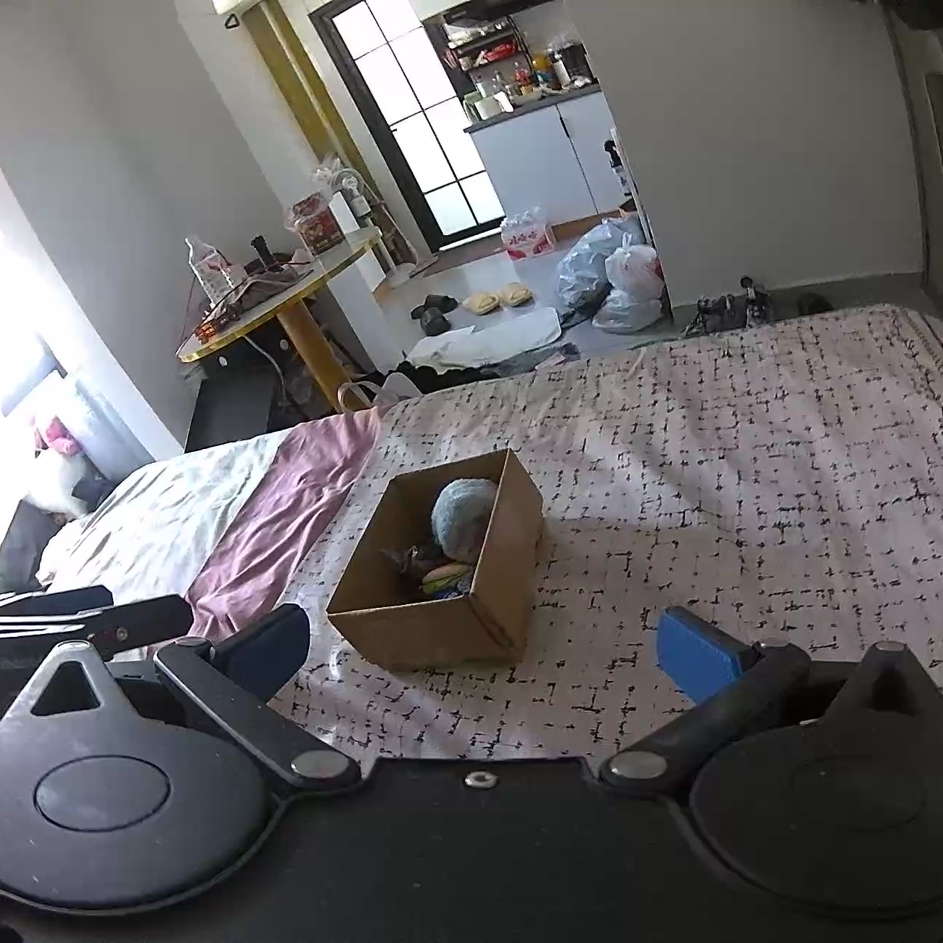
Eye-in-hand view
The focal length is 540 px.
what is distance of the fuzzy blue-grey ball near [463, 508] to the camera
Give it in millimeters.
539 mm

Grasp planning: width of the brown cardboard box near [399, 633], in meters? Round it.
0.19 m

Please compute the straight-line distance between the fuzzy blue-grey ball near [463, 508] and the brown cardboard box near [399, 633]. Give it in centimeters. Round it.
14 cm

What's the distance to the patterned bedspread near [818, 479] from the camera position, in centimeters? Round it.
49 cm

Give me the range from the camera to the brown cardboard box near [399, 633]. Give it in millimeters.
462 mm

